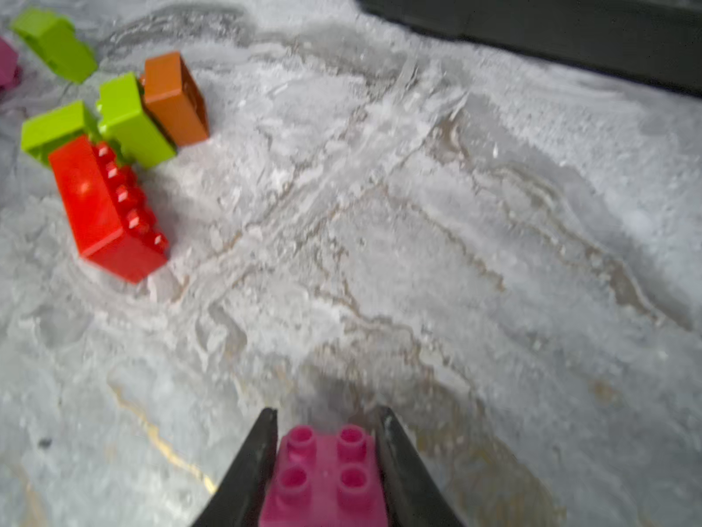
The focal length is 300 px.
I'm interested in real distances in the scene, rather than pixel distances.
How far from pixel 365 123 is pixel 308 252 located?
0.080 metres

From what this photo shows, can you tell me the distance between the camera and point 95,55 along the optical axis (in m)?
0.202

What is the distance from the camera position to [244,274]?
137mm

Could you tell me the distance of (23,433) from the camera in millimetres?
113

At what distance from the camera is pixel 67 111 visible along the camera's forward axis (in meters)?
0.139

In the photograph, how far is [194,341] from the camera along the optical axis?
4.95 inches

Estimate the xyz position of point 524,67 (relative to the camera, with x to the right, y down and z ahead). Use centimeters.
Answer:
(10.1, -10.7, 18.0)

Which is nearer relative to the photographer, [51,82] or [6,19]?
[51,82]

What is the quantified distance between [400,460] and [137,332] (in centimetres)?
12.3

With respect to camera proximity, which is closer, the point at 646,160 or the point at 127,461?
the point at 127,461

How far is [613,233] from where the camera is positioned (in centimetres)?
14.0

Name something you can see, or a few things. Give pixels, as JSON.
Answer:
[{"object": "pink lego brick", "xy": [327, 474]}]

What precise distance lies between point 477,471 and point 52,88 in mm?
325

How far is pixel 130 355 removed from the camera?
0.407 feet

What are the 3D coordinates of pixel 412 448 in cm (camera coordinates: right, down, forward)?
(1.5, 4.4, 7.7)

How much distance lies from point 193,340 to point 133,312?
34 mm

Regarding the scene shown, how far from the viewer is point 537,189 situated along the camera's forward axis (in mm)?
149

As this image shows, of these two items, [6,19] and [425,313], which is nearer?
[425,313]
